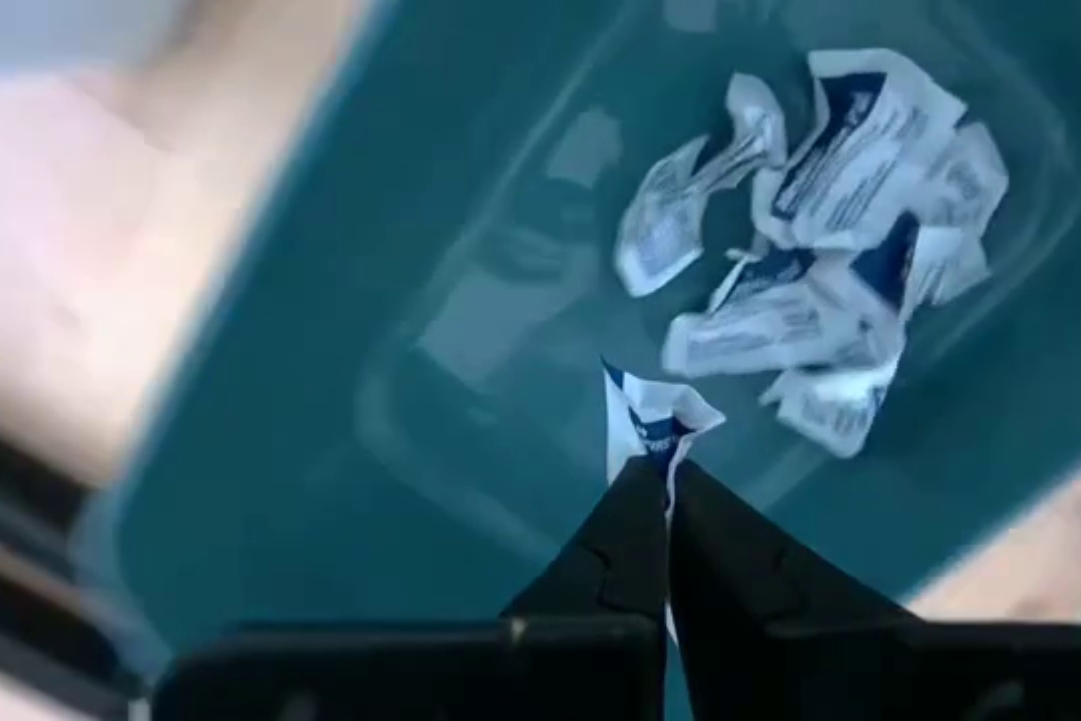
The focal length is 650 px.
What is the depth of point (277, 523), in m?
0.15
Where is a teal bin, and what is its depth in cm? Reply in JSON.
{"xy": [363, 483], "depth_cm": 17.8}
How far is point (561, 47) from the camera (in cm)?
14.3
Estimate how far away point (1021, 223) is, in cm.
15.0
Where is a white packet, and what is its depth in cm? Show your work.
Pixel: (843, 187)
Edge pixels: (814, 247), (899, 55)
Apparent size = √((899 − 814)² + (247 − 55)²) = 210 px
Real size ≈ 4.4 cm
Distance = focal length × real size ÷ apparent size = 650 × 4.4 ÷ 210 = 13.6 cm
